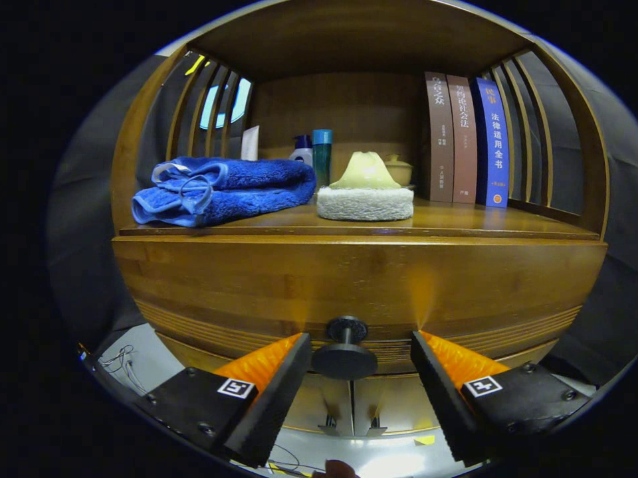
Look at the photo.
From where the picture was taken, the spot at (269,324) is about 13.6 cm away.
distance from the spot at (426,305) to the spot at (376,321) is roughly 3.3 cm
The straight-line distance between the small lidded pot at pixel (398,169) and the spot at (256,360) is 35.4 cm.
In this photo, of the spot at (254,245) and the small lidded pot at pixel (398,169), the one closer to the camera is the spot at (254,245).
